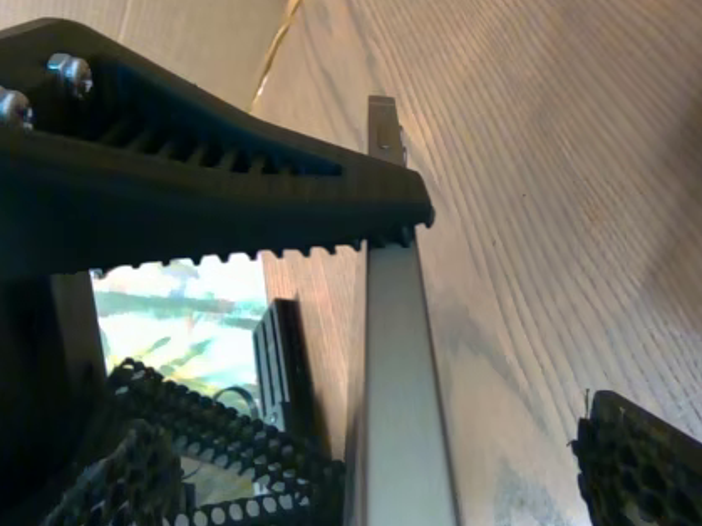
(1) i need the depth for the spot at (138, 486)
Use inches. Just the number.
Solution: 4
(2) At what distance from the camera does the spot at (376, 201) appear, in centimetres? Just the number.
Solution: 8
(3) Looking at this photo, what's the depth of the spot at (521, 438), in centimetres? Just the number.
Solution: 25
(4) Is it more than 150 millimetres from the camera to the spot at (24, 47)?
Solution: No.
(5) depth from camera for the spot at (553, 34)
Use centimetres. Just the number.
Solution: 27
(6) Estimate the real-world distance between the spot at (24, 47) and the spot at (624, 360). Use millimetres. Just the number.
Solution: 217
